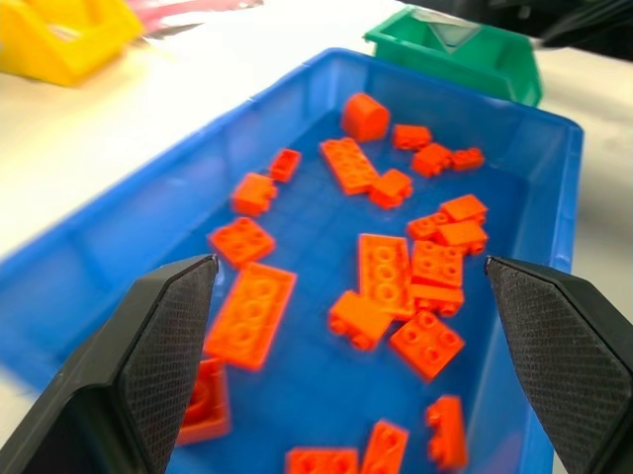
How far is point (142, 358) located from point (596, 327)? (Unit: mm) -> around 75 mm
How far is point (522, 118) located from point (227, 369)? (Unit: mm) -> around 302 mm
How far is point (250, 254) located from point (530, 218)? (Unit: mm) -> around 208 mm
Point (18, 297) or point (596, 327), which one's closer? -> point (596, 327)
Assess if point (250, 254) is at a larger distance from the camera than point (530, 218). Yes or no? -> no
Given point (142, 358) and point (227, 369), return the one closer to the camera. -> point (142, 358)
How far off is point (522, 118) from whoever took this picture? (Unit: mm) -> around 321 mm
